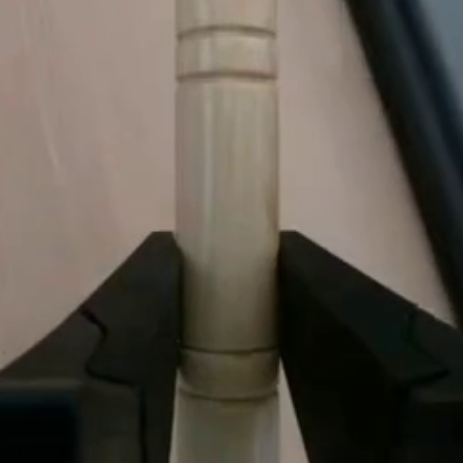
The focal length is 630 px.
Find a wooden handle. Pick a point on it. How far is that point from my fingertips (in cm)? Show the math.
Where the fingertips would meet: at (223, 260), depth: about 10.9 cm
Wooden handle: at (226, 305), depth: about 9.2 cm
Forward = object depth - fingertip depth = 9.2 - 10.9 = -1.7 cm
Right of the fingertips: about -0.1 cm
Down from the fingertips: about 0.4 cm
Straight-line distance = sqrt(forward^2 + right^2 + down^2) = sqrt((-1.7)^2 + (-0.1)^2 + 0.4^2) = 1.7 cm
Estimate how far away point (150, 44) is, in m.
0.23
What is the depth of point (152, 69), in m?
0.23
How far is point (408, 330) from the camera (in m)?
0.07
